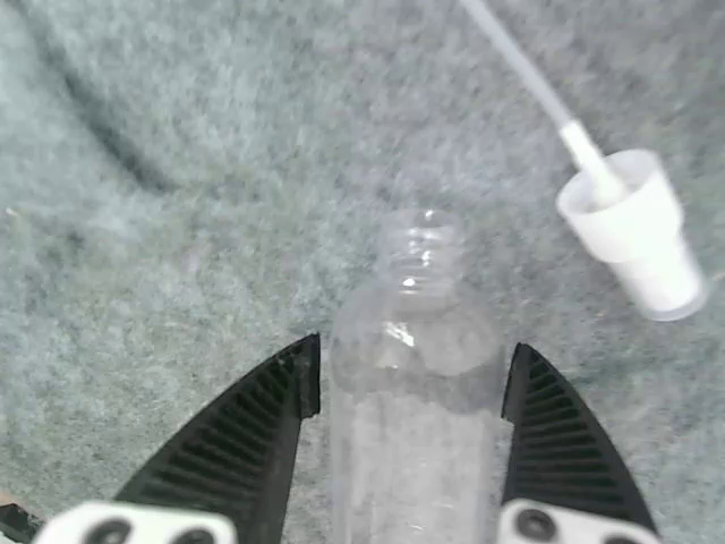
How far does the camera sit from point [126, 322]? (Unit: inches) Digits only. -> 5.7
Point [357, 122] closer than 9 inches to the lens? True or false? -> true
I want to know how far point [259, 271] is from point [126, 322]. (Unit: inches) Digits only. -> 1.6
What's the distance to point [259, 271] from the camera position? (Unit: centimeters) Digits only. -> 14.1
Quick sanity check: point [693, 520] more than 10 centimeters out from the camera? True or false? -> true
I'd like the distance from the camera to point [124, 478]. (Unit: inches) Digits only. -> 6.4
